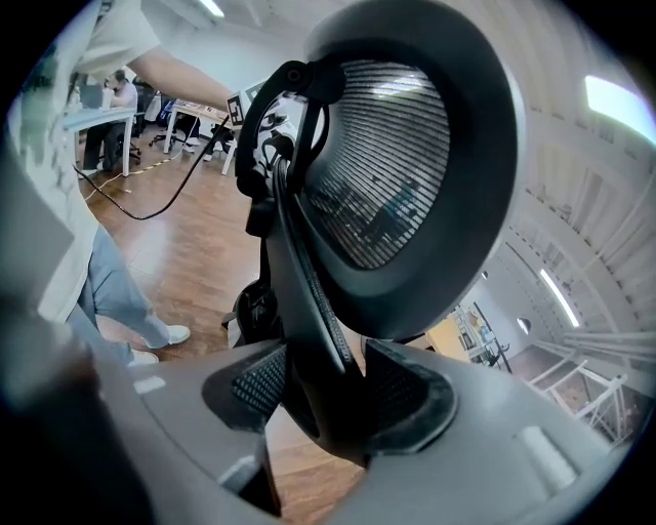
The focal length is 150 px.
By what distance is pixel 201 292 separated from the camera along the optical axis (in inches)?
35.71

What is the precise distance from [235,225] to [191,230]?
47.2 centimetres

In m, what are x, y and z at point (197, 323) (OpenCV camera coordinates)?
(-0.861, 0.399, 0.780)

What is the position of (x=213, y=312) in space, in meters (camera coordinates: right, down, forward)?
(-0.805, 0.348, 0.894)

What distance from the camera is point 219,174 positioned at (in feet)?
6.262

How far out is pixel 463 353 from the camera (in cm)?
101.7

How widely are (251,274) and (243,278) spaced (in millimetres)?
90

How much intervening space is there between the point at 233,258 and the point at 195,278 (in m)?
0.380

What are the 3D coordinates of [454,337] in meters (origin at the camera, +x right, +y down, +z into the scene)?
(1.119, 0.685, 1.088)

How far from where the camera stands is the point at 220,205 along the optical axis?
1.552 meters

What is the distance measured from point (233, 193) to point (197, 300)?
1.619 meters

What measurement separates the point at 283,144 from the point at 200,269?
3.937 ft

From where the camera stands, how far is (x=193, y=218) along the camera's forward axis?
1.196m

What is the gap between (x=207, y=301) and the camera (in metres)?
0.903

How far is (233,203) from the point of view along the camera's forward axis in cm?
170.8

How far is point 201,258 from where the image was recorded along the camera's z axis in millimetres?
1047

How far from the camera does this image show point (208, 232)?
1237mm
